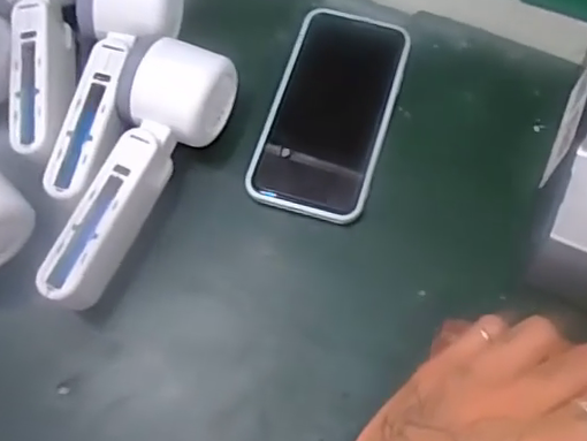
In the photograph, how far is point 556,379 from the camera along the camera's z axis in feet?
0.947

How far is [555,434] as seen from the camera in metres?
0.272

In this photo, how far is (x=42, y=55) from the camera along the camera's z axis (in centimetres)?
41.0

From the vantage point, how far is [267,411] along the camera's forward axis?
14.67 inches

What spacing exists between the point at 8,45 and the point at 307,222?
0.666 feet

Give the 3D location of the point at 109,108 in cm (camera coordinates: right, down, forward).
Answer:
(-10.5, -6.5, 40.1)

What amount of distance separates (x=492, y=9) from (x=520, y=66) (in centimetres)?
5.0

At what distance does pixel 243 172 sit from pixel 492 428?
0.215 meters

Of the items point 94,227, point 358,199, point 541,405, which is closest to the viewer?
point 541,405

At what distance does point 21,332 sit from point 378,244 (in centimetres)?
20.2

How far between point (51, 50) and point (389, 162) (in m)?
0.215

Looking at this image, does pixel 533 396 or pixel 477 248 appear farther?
pixel 477 248

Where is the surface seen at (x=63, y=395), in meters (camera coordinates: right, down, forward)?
(-0.121, 0.092, 0.387)

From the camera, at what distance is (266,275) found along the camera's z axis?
1.300 feet

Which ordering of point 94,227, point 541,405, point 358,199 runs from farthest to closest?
point 358,199 → point 94,227 → point 541,405

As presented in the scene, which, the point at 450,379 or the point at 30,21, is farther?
the point at 30,21

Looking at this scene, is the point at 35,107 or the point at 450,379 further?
the point at 35,107

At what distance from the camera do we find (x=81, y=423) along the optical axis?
383mm

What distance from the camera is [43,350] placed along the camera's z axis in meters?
0.389

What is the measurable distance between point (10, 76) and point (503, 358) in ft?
1.036

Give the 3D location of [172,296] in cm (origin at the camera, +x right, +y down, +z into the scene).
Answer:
(-6.7, 4.2, 39.8)

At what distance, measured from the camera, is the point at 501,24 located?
44.2cm

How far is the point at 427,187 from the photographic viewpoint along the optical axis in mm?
421
